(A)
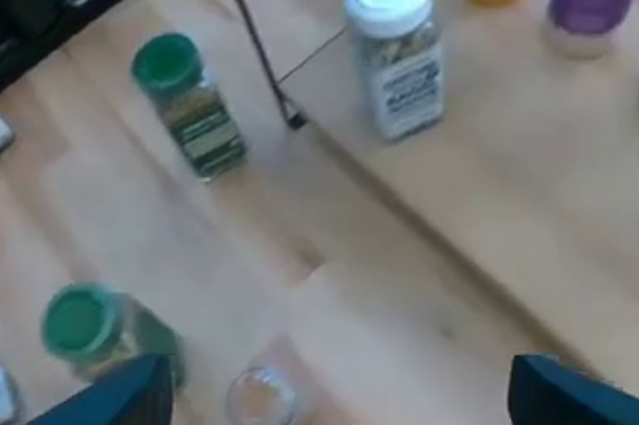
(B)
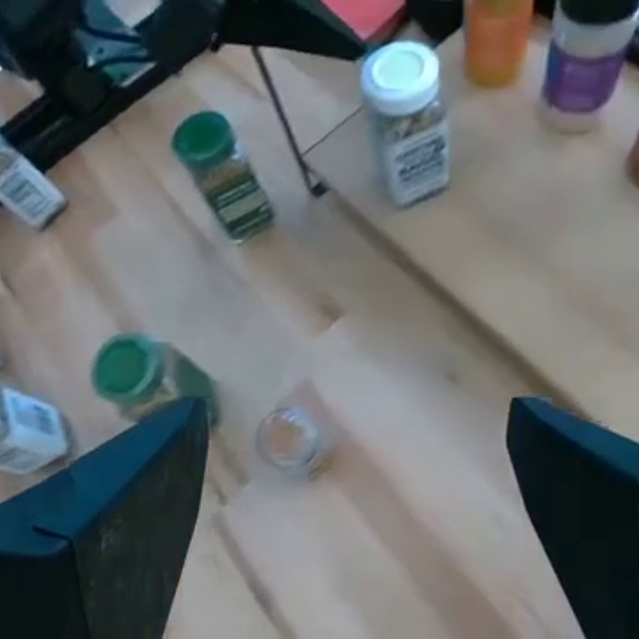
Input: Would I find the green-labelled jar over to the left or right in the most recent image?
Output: left
